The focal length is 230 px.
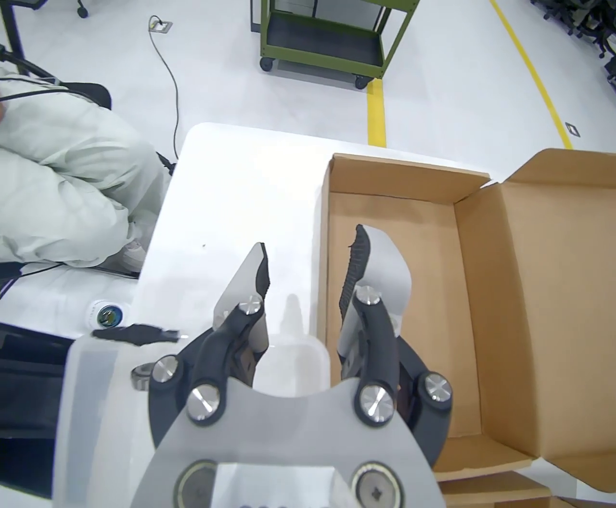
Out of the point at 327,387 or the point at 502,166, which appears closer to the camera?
the point at 327,387

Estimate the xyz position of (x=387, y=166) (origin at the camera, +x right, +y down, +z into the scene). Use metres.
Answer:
(0.105, -0.093, 0.272)

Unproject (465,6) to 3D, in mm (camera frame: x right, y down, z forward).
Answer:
(1425, -2031, 1728)

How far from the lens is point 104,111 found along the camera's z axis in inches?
18.87

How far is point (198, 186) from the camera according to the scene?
1.042 ft

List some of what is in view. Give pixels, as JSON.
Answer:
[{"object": "translucent tray", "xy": [294, 356]}, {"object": "ring", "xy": [142, 375]}]

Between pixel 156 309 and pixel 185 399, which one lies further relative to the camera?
pixel 156 309

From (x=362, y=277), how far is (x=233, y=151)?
312mm

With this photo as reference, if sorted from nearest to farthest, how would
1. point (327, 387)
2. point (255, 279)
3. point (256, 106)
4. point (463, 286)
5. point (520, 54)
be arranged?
point (255, 279), point (327, 387), point (463, 286), point (256, 106), point (520, 54)

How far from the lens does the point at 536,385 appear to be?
20.2cm

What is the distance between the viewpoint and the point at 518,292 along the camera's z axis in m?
0.236

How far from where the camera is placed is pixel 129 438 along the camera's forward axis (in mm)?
220

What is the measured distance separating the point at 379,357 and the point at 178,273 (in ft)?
0.895

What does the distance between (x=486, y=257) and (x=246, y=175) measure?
335 millimetres

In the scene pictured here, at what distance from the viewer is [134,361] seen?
0.797 feet

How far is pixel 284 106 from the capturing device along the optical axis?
1.152 meters

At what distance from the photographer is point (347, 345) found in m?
0.089

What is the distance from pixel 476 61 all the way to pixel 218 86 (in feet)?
5.790
